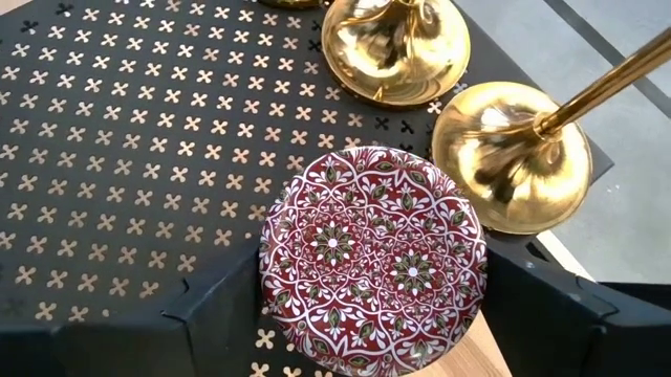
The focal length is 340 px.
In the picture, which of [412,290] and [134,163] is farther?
[134,163]

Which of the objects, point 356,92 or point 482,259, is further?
point 356,92

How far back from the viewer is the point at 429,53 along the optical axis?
14.0cm

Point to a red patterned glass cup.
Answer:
(372, 274)

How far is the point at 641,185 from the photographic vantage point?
1168 millimetres

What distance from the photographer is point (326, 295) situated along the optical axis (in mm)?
82

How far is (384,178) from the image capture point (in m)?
0.088

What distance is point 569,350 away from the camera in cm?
6.4

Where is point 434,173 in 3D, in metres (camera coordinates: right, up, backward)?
(0.024, 0.004, -0.089)

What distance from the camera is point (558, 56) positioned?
131.5 centimetres

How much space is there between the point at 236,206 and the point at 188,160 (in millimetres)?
27

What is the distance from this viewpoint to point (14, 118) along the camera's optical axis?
133mm

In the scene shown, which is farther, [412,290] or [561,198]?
[561,198]

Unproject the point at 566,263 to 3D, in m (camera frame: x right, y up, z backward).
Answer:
(0.170, -0.056, -0.255)

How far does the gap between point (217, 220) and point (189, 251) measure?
0.015m

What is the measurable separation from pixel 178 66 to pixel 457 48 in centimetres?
12.0

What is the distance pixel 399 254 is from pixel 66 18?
174 millimetres

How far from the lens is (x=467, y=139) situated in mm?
132
